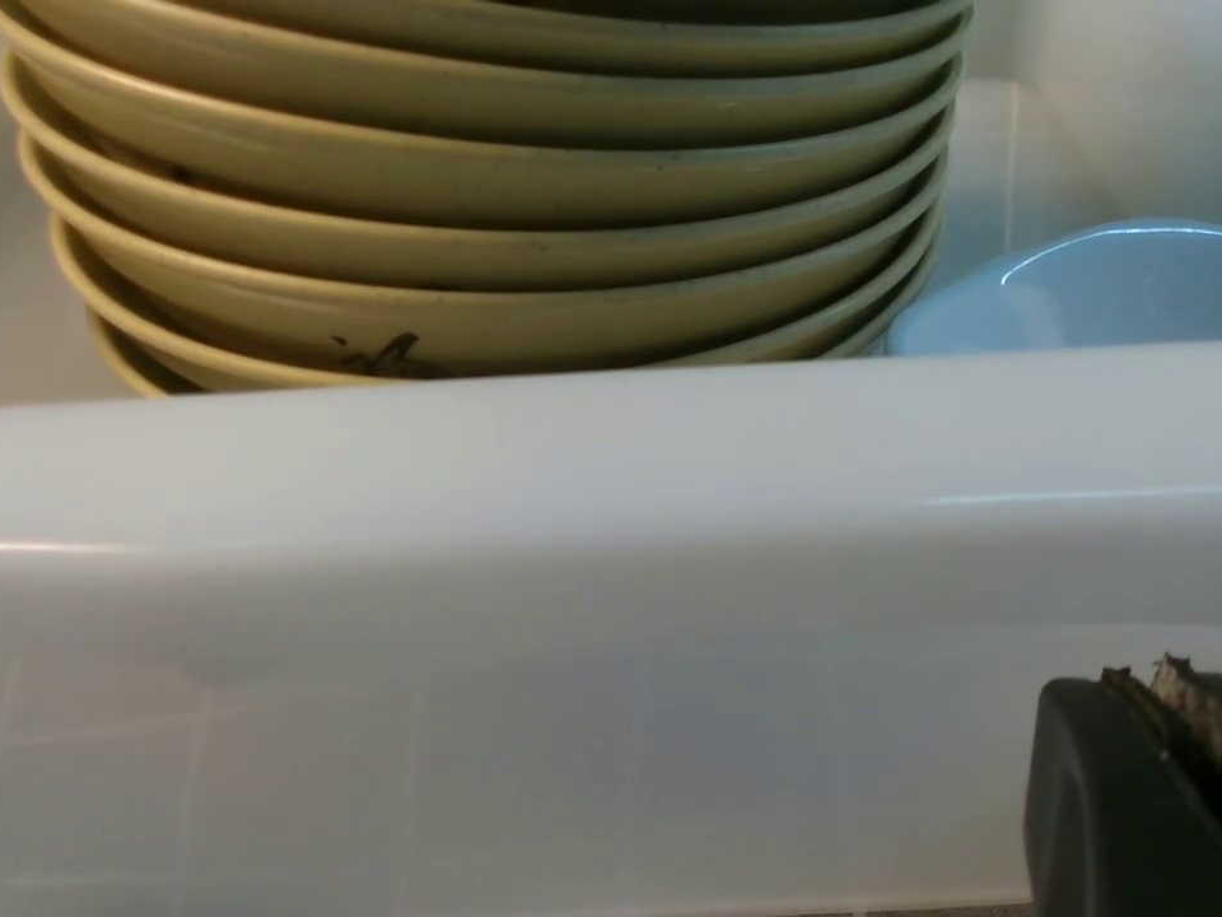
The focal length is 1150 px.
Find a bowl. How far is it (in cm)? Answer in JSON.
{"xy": [233, 59], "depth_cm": 18.8}
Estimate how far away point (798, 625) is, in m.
0.135
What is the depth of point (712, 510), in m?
0.127
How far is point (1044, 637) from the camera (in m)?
0.138
